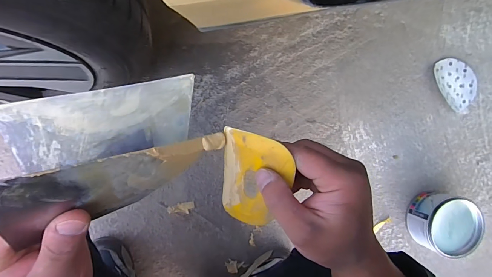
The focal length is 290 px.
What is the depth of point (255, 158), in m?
0.26
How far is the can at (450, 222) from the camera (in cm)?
75.5
